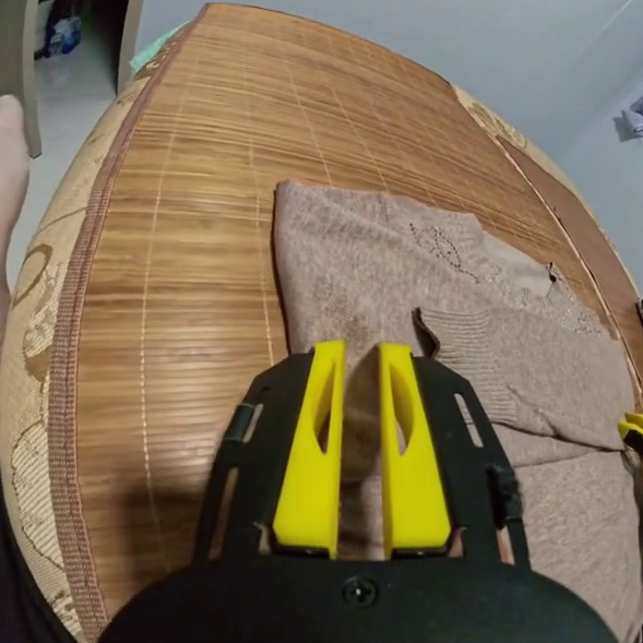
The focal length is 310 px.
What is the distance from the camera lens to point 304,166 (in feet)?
1.015

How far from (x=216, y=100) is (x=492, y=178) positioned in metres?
0.557

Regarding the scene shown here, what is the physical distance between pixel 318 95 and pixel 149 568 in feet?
1.968

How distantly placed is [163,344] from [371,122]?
47.9cm

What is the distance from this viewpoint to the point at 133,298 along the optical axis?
0.179m

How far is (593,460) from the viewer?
0.856 ft

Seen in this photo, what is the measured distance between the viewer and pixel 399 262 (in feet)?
0.910

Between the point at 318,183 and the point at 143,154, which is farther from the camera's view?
the point at 318,183

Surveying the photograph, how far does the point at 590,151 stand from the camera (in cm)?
168.2

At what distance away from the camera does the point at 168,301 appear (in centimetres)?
18.7

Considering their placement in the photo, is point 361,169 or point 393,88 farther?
point 393,88

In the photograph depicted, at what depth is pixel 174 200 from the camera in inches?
8.90

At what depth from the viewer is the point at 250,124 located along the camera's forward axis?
31.6cm

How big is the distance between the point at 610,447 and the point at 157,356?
0.527 m

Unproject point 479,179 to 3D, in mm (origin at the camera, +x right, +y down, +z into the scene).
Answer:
(301, -288, 525)

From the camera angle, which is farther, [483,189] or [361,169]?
[483,189]

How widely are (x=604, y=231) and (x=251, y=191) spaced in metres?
1.746

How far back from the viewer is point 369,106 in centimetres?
50.3

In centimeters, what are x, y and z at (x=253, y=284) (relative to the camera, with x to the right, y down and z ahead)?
(-4.8, -2.6, 21.7)

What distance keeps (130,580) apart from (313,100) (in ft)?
1.883

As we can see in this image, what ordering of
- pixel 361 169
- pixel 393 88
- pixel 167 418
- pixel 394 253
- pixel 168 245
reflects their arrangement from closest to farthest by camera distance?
pixel 167 418 < pixel 168 245 < pixel 394 253 < pixel 361 169 < pixel 393 88

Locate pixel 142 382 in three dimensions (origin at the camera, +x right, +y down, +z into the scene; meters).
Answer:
(-0.102, 0.032, 0.158)

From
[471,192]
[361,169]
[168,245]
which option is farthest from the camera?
[471,192]
